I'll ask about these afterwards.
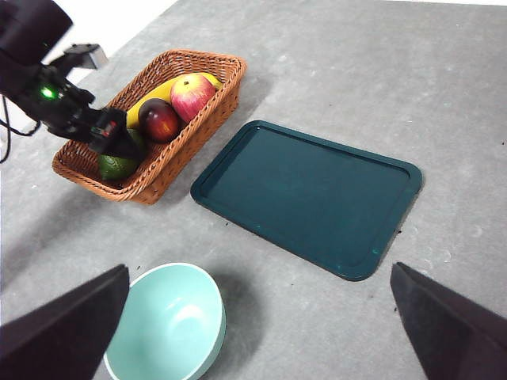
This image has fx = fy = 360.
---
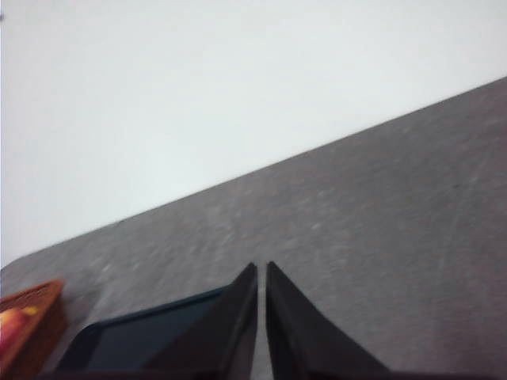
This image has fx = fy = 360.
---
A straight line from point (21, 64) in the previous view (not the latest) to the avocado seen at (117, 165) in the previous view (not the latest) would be 17 centimetres long.
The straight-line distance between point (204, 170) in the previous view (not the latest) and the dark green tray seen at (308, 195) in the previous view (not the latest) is 16 centimetres.
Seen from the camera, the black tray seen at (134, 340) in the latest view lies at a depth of 46 centimetres.
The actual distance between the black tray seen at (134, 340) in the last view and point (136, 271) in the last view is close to 17 centimetres.
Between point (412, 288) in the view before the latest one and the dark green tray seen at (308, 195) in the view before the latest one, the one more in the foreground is point (412, 288) in the view before the latest one.
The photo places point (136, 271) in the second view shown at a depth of 61 centimetres.
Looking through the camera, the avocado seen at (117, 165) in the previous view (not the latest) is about 51 centimetres away.
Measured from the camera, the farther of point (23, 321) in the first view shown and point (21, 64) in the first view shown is point (21, 64) in the first view shown.
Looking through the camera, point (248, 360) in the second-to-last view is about 35 centimetres away.
